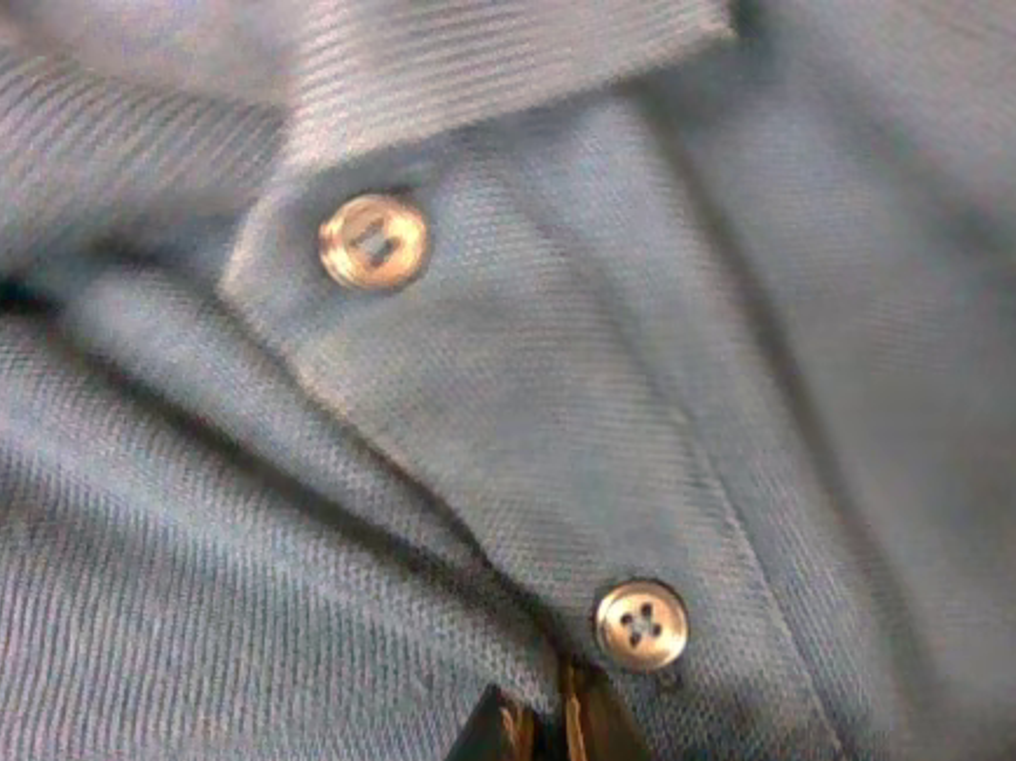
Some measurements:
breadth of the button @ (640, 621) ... 1.2 cm.
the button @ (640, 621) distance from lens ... 10.0 cm.
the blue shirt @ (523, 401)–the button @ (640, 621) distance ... 3.4 cm.
